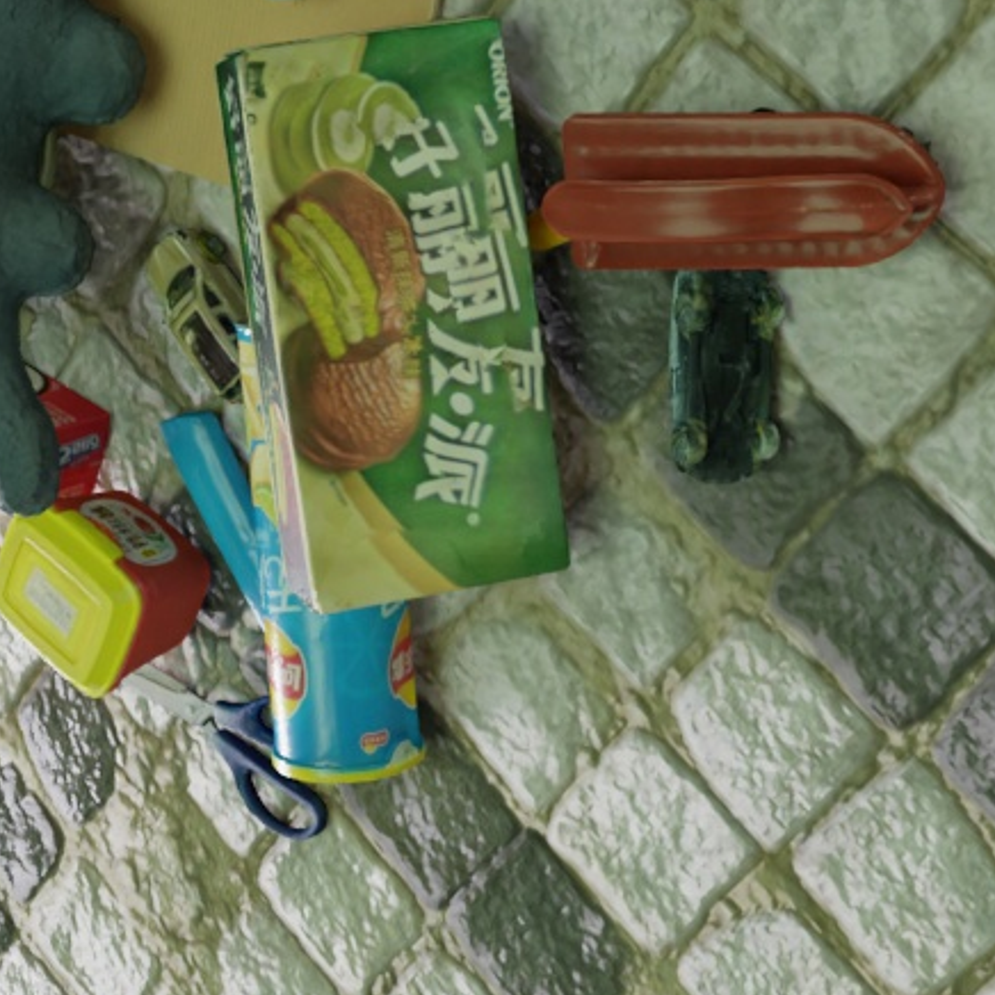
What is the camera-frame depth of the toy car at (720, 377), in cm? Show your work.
Edges: (726, 270), (725, 483)
True span across the view ~ 8.5 cm
Span in pixels = sqrt((726 - 725)**2 + (483 - 270)**2) = 213 px
Focal length ~ 2090 px
Depth = focal length * true span / span in pixels = 2090 * 8.5 / 213 = 83.4 cm
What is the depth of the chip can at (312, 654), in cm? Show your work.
Edges: (248, 329), (301, 782)
True span across the view ~ 20.9 cm
Span in pixels = sqrt((301 - 248)**2 + (782 - 329)**2) = 456 px
Depth = focal length * true span / span in pixels = 2090 * 20.9 / 456 = 95.8 cm
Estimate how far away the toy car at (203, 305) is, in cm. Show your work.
Edges: (177, 229), (234, 401)
True span across the view ~ 8.8 cm
Span in pixels = sqrt((234 - 177)**2 + (401 - 229)**2) = 181 px
Depth = focal length * true span / span in pixels = 2090 * 8.8 / 181 = 101.6 cm
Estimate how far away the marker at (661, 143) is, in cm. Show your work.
Edges: (543, 249), (764, 108)
True span across the view ~ 10.8 cm
Span in pixels = sqrt((764 - 543)**2 + (249 - 108)**2) = 262 px
Depth = focal length * true span / span in pixels = 2090 * 10.8 / 262 = 86.2 cm
